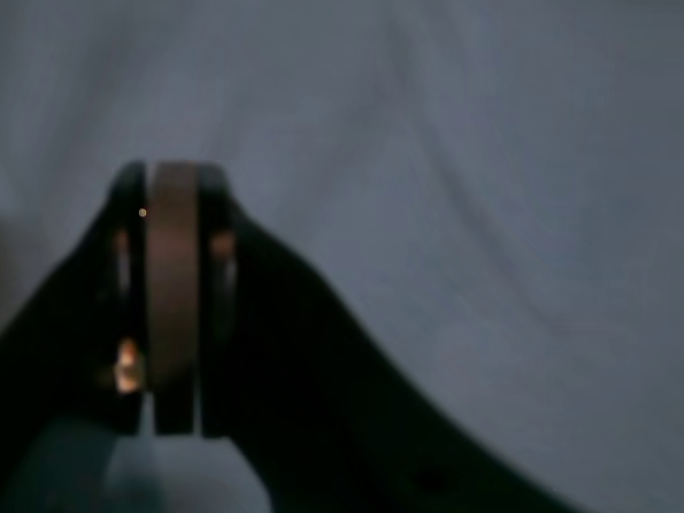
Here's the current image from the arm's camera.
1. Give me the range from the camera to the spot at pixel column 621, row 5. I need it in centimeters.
19.7
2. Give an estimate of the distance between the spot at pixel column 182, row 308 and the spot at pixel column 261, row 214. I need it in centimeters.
9.8
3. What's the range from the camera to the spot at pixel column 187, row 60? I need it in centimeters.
18.8
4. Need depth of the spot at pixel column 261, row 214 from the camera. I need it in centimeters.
18.4
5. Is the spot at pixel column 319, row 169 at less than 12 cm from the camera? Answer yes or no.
no
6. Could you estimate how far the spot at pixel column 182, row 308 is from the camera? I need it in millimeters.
89
